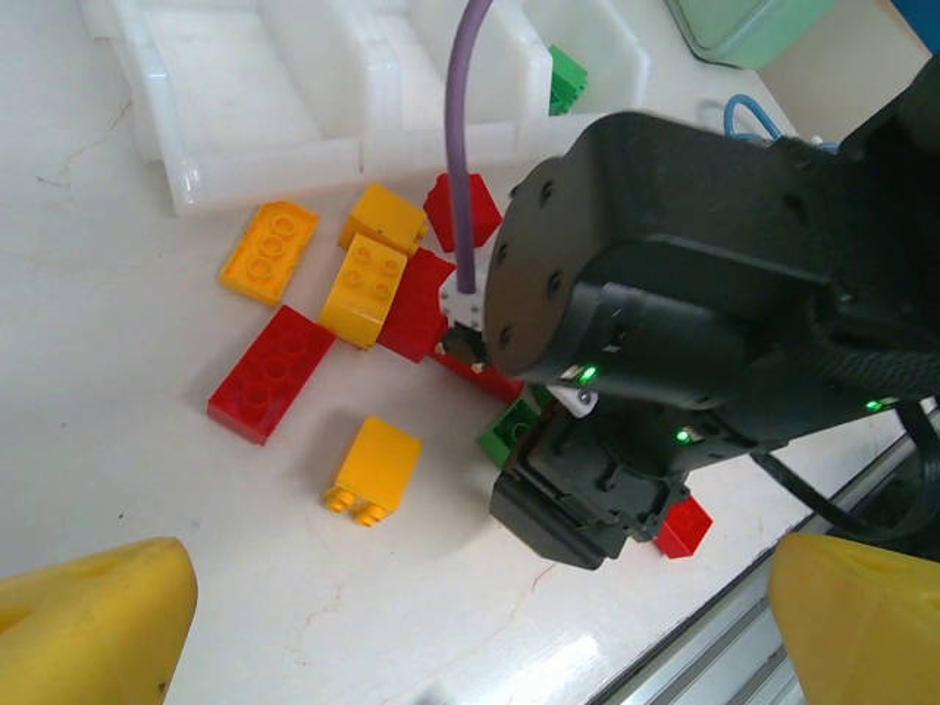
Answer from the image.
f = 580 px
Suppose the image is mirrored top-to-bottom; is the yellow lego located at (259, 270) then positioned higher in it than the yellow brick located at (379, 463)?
No.
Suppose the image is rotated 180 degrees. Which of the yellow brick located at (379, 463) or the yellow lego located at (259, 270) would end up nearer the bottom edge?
The yellow lego.
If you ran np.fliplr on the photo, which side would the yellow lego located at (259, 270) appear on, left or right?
Right.
